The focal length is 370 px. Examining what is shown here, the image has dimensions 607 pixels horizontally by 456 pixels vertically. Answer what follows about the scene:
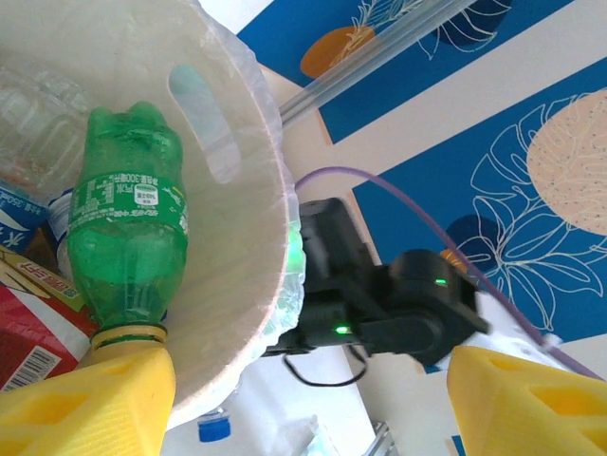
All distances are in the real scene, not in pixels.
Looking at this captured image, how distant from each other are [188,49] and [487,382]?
25.5 centimetres

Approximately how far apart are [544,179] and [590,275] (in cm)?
17.7

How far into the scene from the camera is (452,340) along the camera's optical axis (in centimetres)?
26.3

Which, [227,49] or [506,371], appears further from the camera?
[227,49]

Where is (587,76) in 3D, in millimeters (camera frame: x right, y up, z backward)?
(470, 250, -613)

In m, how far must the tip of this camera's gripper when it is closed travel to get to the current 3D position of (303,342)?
0.237

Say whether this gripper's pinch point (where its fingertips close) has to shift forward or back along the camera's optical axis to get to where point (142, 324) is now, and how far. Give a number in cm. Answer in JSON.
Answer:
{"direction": "forward", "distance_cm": 7.6}

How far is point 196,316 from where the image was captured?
0.209 m

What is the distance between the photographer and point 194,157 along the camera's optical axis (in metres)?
0.273

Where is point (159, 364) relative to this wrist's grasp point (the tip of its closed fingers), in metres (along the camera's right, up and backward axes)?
(-0.035, 0.003, 0.007)

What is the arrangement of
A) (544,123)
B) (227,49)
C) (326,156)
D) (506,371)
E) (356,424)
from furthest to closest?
(326,156), (356,424), (544,123), (227,49), (506,371)

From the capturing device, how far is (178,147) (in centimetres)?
23.1

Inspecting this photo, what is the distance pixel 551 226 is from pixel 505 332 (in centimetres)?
46.9

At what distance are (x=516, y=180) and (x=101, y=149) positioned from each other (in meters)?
0.680

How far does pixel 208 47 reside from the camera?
24.3 cm

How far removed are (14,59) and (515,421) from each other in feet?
1.085

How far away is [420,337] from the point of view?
0.261m

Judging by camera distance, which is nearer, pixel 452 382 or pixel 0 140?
pixel 452 382

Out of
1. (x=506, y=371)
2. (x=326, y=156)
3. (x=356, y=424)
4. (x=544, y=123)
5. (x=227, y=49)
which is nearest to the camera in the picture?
(x=506, y=371)

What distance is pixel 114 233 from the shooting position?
0.570 ft

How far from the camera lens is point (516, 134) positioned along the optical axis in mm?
666

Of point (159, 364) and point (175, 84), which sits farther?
point (175, 84)

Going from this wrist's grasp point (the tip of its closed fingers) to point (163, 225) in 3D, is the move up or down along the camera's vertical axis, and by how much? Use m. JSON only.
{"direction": "up", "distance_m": 0.036}

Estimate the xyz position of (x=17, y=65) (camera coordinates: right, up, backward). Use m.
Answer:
(-0.195, 0.111, -0.252)

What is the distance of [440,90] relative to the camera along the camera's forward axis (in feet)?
2.391

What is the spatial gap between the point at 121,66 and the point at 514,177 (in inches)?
25.73

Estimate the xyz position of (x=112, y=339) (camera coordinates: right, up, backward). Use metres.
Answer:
(-0.083, -0.049, -0.160)
